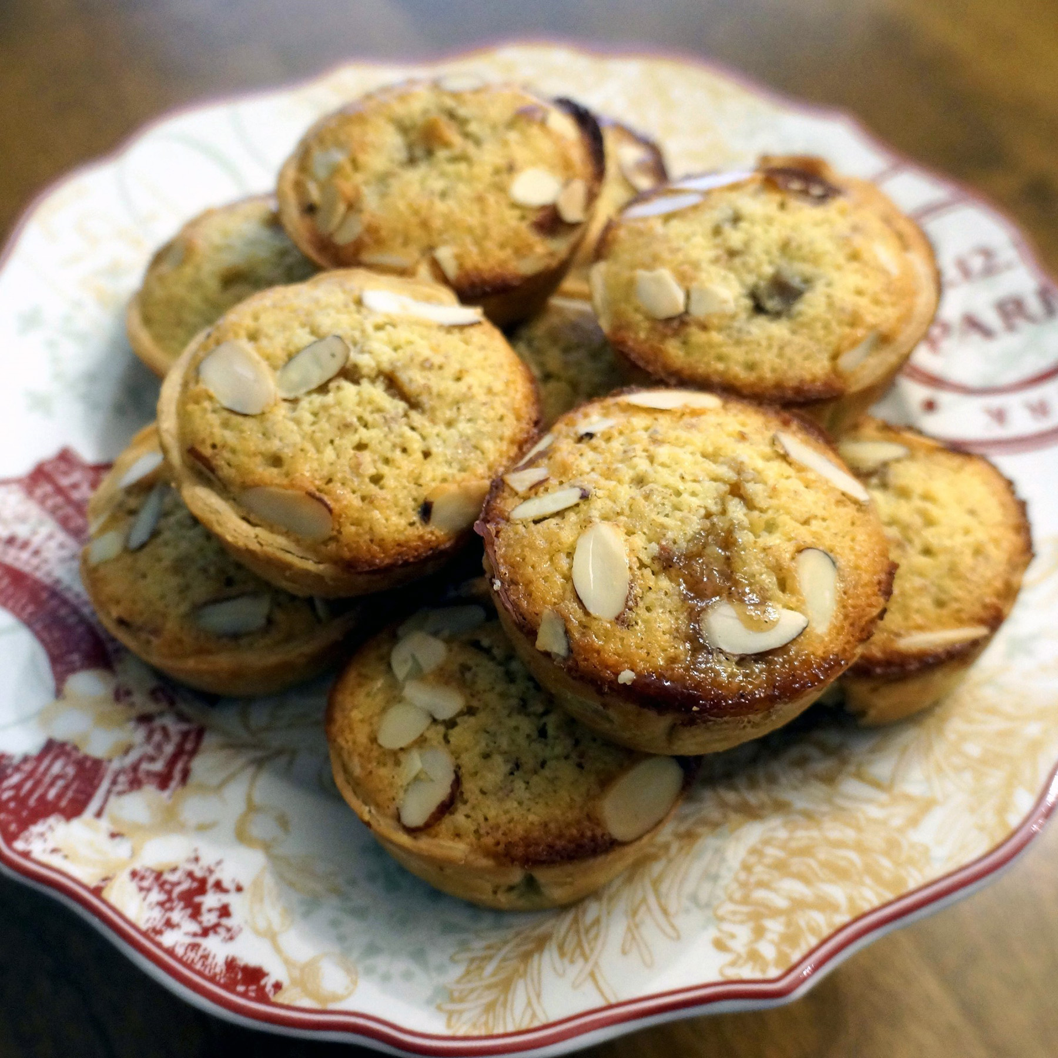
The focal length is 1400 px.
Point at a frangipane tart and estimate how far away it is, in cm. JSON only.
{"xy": [685, 567], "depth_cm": 20.9}
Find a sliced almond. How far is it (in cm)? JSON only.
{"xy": [420, 308], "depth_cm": 23.6}
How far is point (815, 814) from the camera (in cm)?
23.8
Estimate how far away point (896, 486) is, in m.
0.250
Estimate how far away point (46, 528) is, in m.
0.261
